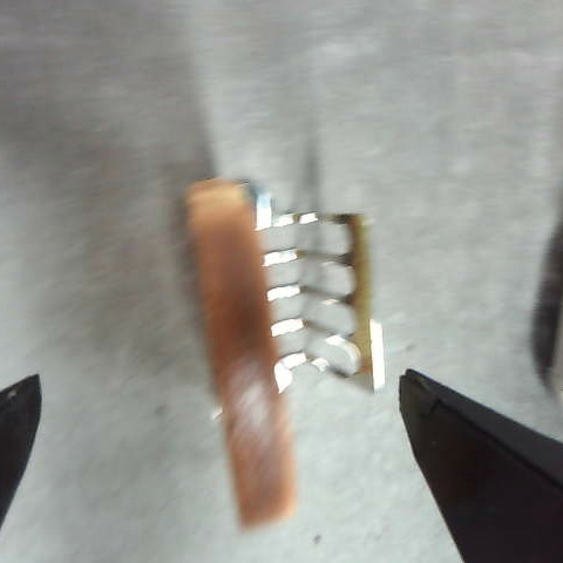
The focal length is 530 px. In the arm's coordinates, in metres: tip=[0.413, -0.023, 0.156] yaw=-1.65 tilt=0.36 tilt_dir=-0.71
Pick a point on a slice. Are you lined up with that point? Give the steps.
Slice: pixel (243, 351)
Where the gripper would land: (206, 370)
Error right in the picture ≈ 0.011 m
Error up in the picture ≈ 0.006 m
Picture right, in the arm's axes = (cos(yaw), sin(yaw)) = (cos(-1.65), sin(-1.65)) = (-0.079, -0.997)
Picture up, in the arm's axes = (-sin(yaw), cos(yaw)) = (0.997, -0.079)
Move = error right × picture right + error up × picture up = 0.011 × (-0.079, -0.997) + 0.006 × (0.997, -0.079) = (0.005, -0.011) m
Goal = tip + move = (0.413, -0.023) + (0.005, -0.011) = (0.418, -0.034) m
Length of the move = √(0.005² + (-0.011)²) = 0.012 m
Lined up (within 0.02 m)? 0.012 < 0.02, so yes
